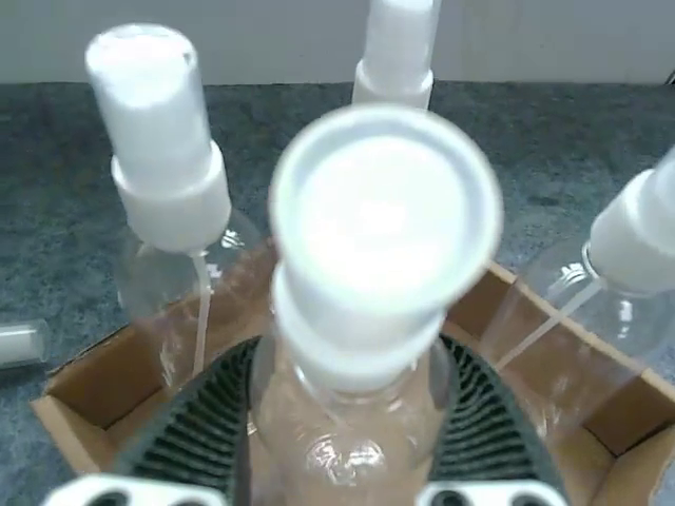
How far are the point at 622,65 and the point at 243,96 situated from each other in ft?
0.978

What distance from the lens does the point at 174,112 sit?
0.084m

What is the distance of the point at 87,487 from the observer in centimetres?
6.8

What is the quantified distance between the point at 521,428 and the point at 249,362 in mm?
58

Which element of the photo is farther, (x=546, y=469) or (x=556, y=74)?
(x=556, y=74)

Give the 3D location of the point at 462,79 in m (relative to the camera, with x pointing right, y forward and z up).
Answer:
(0.086, 0.366, 0.134)

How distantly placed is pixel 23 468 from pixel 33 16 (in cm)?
26.0

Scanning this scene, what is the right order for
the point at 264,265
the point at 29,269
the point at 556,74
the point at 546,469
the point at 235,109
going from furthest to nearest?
1. the point at 556,74
2. the point at 235,109
3. the point at 29,269
4. the point at 264,265
5. the point at 546,469

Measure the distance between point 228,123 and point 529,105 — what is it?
0.218m

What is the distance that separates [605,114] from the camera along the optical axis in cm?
35.6

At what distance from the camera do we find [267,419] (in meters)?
0.099

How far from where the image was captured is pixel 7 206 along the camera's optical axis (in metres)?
0.248

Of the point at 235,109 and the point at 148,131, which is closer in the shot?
the point at 148,131

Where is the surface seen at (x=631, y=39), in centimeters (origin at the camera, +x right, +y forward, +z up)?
(21.4, 36.2, 16.3)

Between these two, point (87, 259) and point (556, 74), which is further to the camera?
point (556, 74)

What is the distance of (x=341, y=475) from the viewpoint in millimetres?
99

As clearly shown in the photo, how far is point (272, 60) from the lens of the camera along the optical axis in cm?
33.1

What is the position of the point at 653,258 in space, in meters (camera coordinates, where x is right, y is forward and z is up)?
(0.063, 0.099, -0.001)

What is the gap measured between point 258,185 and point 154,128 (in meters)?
0.192

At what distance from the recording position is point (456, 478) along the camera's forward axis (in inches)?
3.28

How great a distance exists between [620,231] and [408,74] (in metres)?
0.066

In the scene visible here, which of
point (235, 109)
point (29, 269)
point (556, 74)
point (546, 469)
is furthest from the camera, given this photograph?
point (556, 74)

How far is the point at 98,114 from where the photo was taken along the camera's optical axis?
302 millimetres
